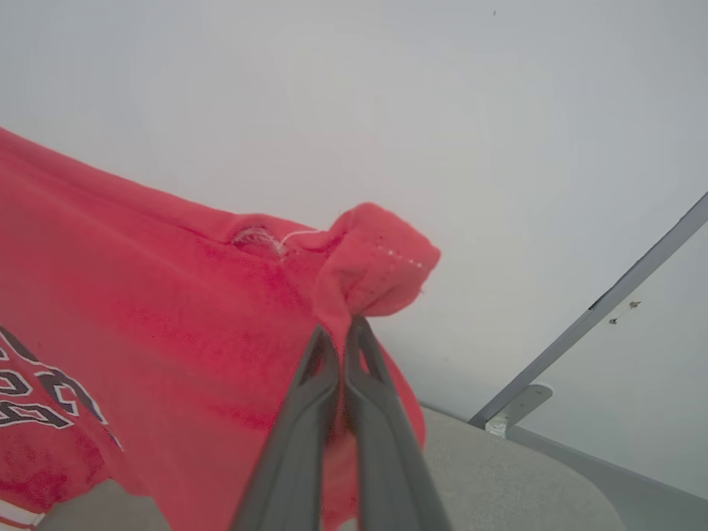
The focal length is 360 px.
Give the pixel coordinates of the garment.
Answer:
(121, 295)

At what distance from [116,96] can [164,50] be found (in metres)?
0.099

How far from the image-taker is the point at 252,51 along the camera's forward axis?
13.52 inches

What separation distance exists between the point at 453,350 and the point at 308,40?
1.498 ft

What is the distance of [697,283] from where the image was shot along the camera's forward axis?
1.472 ft

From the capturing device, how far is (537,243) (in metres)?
0.414

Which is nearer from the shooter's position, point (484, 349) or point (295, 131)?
point (295, 131)

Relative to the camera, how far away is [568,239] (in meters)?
0.401

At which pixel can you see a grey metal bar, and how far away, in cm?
(658, 259), 43.8 cm

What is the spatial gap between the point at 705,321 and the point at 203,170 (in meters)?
0.677

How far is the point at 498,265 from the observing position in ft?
1.458

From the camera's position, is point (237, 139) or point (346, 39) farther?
point (237, 139)

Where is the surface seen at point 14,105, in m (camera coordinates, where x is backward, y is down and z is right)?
(-0.447, -0.216, -0.457)

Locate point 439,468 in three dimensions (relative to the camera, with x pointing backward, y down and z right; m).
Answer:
(-0.401, 0.223, 0.094)

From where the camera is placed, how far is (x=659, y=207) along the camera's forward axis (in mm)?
360

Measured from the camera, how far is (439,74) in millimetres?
324

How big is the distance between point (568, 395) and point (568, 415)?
6.2 cm

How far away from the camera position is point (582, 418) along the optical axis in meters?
0.663

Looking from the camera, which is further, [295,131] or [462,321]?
[462,321]
